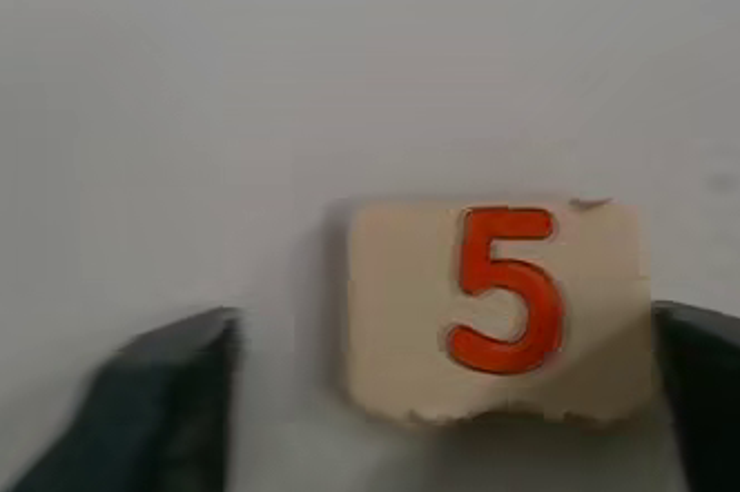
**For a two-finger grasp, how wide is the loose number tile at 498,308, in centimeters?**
About 2.5 cm across.

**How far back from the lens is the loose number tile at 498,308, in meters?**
Roughly 0.103 m.

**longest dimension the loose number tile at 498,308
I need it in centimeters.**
Approximately 3.6 cm.

